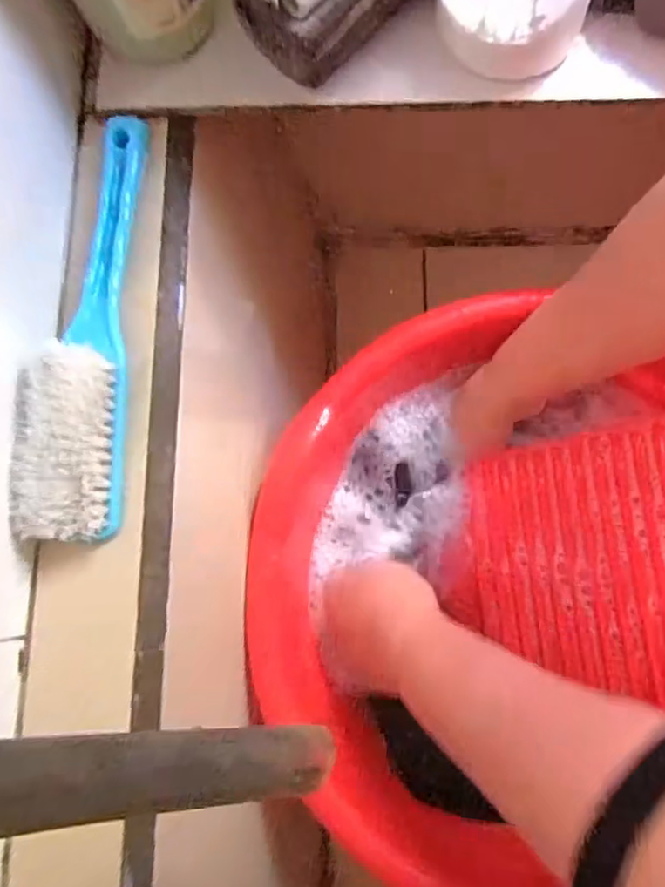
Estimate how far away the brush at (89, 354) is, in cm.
30.6
